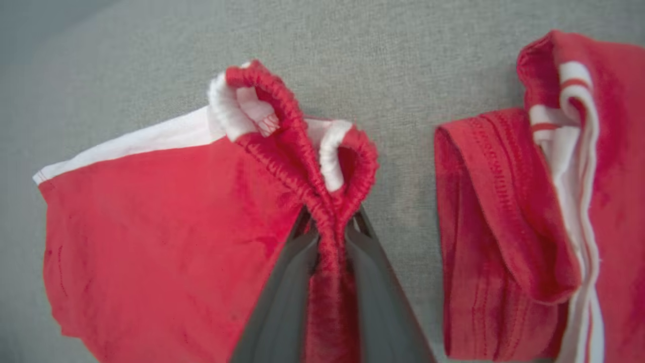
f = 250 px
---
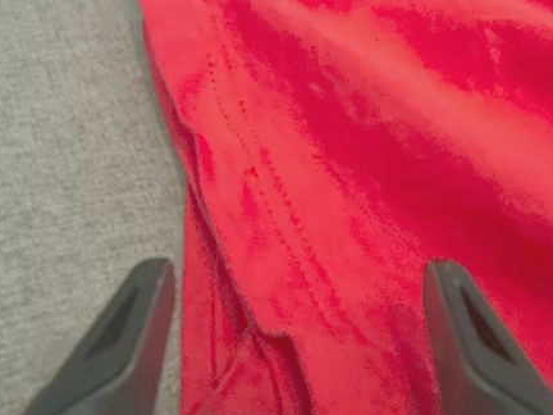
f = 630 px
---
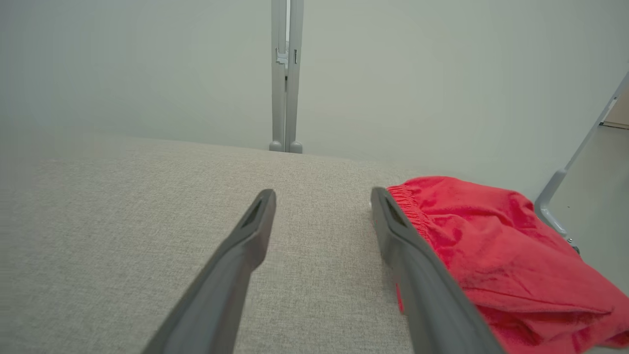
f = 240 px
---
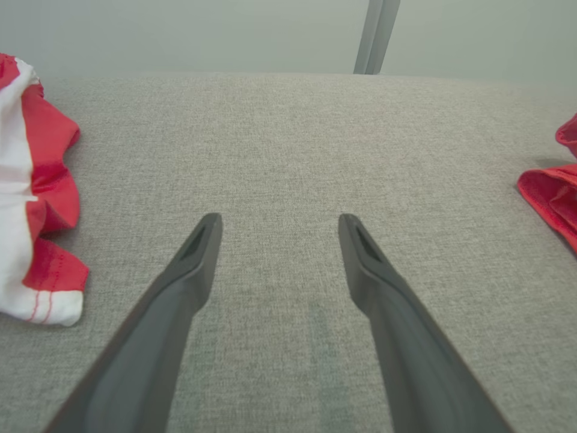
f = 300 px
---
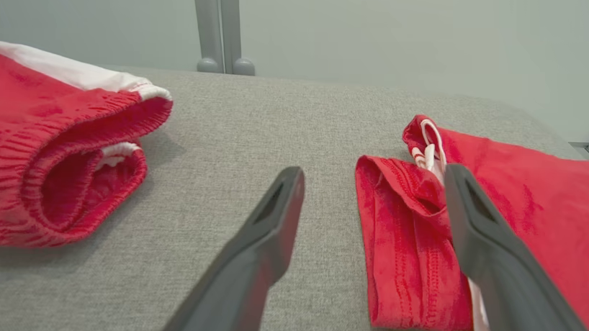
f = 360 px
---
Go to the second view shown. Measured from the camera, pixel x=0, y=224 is 127 mm away.
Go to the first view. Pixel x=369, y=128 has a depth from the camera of 145 mm.
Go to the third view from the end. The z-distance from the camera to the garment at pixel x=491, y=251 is 166 mm.
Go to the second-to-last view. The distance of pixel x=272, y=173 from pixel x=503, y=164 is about 174 mm.
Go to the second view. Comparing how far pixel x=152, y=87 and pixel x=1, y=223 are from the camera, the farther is pixel x=152, y=87.
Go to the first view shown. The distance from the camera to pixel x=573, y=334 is 95 mm.
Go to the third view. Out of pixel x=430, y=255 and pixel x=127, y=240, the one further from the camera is pixel x=127, y=240.
